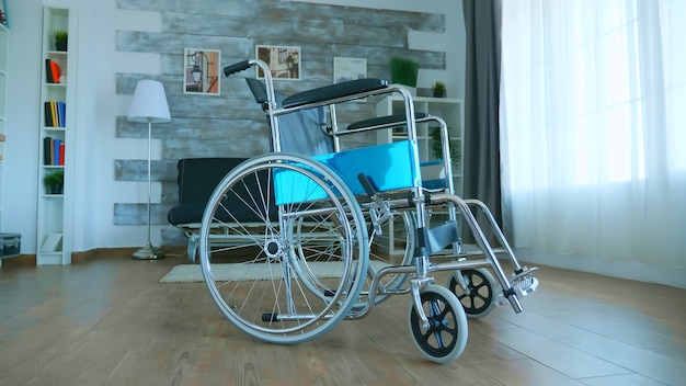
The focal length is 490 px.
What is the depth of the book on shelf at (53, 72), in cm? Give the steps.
Opposite edges: (51, 59), (53, 83)
Physical span ≈ 16.2 cm
Span in the image = √((53 − 51)² + (83 − 59)²) = 24 px
Distance = focal length × physical span ÷ span in the image = 490 × 16.2 ÷ 24 = 330.8 cm
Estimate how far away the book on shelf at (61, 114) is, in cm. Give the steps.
Opposite edges: (61, 101), (62, 127)
Physical span ≈ 17.3 cm
Span in the image = √((62 − 61)² + (127 − 101)²) = 26 px
Distance = focal length × physical span ÷ span in the image = 490 × 17.3 ÷ 26 = 326.0 cm
